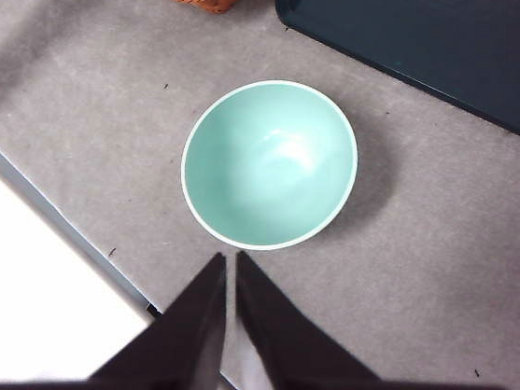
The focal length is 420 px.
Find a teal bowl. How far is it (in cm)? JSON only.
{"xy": [271, 164], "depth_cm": 33.7}
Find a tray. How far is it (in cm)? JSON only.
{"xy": [417, 16], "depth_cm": 33.4}
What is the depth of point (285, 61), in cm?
36.5
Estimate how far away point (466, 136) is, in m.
0.297
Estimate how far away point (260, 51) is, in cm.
37.6
